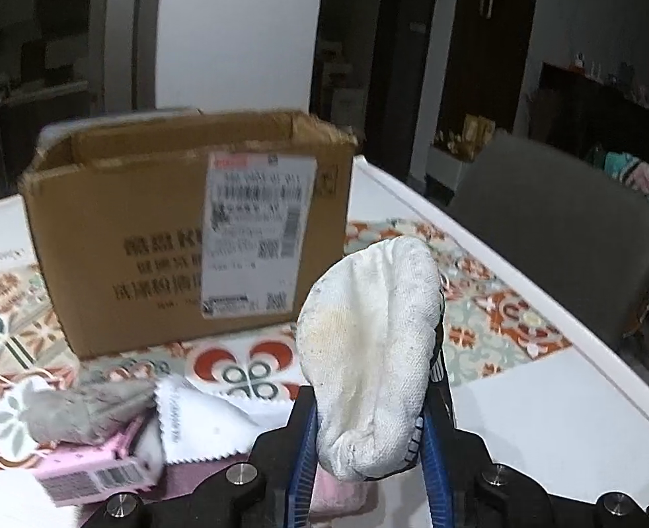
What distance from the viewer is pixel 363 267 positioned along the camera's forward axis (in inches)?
5.77

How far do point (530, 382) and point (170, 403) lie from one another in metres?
0.266

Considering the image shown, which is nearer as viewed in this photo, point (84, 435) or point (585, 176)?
point (84, 435)

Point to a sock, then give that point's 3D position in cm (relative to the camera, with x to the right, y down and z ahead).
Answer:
(373, 348), at (1.4, 2.5, 11.7)

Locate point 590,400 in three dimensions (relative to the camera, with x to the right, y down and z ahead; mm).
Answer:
(216, 110, 267)

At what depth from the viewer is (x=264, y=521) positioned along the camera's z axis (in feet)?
0.219

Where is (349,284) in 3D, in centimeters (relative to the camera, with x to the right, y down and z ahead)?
(0.9, 0.7, 14.2)

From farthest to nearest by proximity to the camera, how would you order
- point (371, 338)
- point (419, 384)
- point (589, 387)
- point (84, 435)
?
point (589, 387), point (84, 435), point (371, 338), point (419, 384)

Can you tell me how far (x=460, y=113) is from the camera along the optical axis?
2526 mm

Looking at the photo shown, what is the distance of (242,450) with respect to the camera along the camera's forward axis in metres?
0.163

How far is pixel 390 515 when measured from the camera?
19.4 cm

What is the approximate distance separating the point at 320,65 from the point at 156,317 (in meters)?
3.787

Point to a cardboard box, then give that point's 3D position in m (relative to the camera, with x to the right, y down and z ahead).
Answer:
(142,242), at (-0.123, -0.016, 0.255)

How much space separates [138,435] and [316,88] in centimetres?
378.8

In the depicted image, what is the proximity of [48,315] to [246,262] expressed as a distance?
0.219 metres

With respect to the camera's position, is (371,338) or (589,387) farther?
(589,387)

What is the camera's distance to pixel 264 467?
0.276 ft

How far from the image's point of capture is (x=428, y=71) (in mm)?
2567

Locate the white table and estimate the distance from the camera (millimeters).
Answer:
(539,375), 295 millimeters

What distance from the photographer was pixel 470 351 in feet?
1.050
